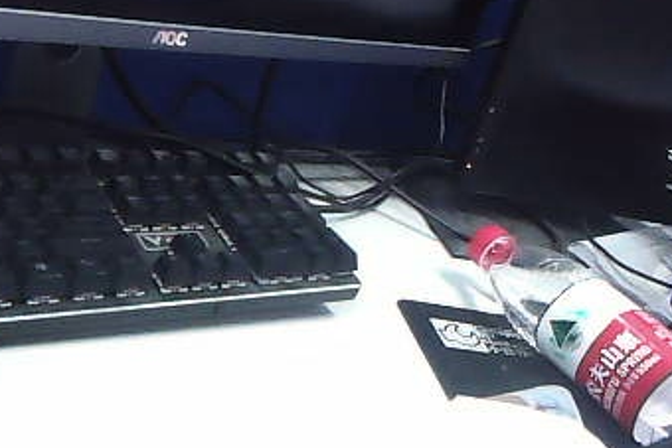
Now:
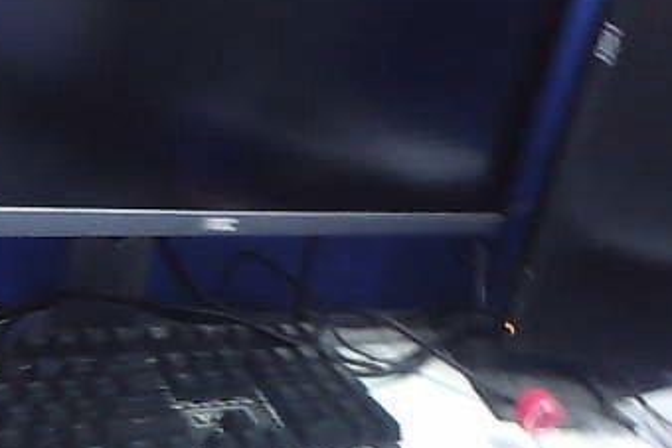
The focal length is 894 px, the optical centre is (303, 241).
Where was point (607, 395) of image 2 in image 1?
[560, 237]
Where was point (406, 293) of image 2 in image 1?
[365, 130]
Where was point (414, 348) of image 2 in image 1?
[371, 185]
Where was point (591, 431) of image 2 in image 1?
[546, 267]
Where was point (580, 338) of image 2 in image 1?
[538, 178]
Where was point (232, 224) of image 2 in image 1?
[183, 38]
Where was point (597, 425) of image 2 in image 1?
[552, 261]
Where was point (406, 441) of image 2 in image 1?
[360, 270]
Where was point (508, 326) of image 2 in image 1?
[467, 166]
